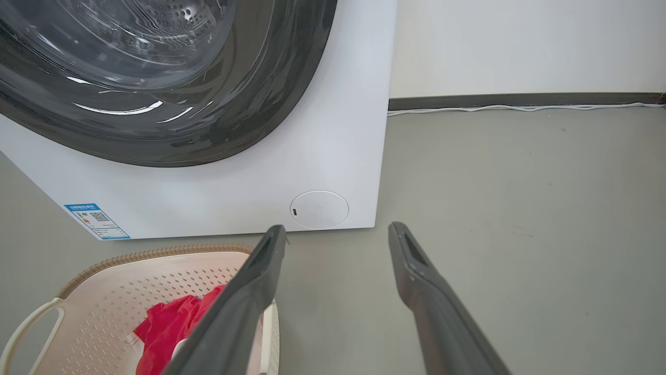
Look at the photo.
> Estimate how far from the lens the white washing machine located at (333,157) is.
16.5 inches
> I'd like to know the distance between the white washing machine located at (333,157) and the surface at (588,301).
20.2 inches
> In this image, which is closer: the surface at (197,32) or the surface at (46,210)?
the surface at (197,32)
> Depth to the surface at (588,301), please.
17.1 inches
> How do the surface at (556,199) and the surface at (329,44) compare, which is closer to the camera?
the surface at (329,44)
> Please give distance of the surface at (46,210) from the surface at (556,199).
54.3 inches
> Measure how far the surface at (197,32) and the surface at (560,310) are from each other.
27.3 inches
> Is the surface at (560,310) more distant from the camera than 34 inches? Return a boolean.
false
